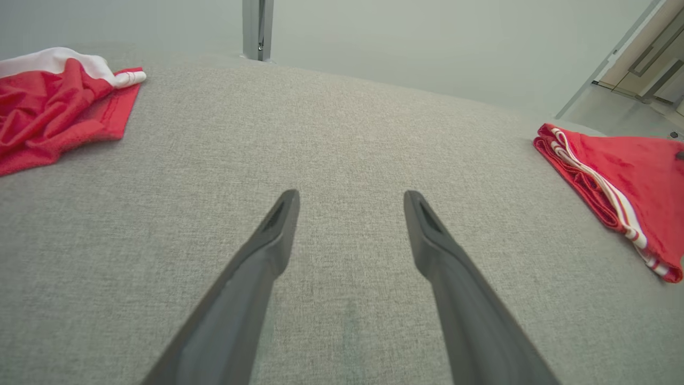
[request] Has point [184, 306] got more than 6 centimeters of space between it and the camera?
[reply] Yes
